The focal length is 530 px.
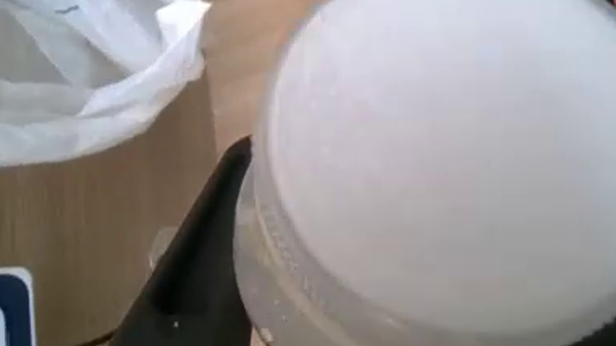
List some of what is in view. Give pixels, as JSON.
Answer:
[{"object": "white-lidded jar", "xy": [477, 165]}]

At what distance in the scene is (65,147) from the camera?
0.325 metres

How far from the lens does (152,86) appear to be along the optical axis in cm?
38.8

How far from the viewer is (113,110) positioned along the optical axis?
37.1cm

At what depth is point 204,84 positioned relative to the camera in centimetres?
47.0

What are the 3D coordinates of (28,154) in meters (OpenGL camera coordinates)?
(-0.154, 0.010, -0.301)

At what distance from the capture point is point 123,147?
405 millimetres

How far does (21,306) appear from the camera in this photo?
28.7 centimetres

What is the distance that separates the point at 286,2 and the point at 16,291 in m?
0.283

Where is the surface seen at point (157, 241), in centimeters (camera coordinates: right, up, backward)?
(-11.6, -5.3, -41.7)

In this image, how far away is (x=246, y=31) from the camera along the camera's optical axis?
0.445 m

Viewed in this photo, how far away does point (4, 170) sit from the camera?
0.323m
